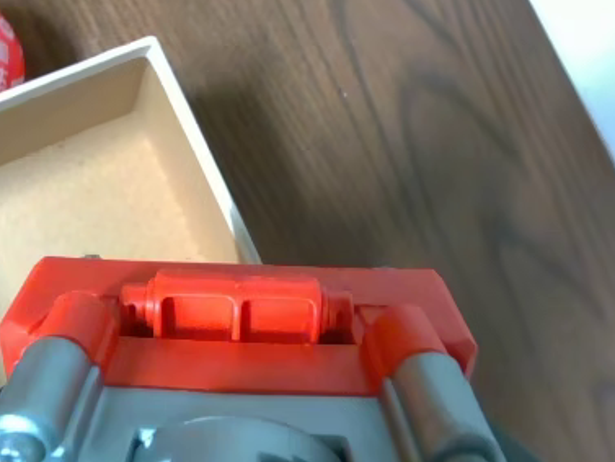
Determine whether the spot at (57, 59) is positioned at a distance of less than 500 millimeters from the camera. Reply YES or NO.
YES.

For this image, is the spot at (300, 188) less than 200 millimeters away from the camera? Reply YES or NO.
NO.

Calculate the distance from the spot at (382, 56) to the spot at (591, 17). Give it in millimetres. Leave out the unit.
129

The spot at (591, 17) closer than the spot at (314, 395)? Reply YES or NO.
NO.

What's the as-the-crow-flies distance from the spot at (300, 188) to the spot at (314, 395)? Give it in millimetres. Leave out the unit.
240

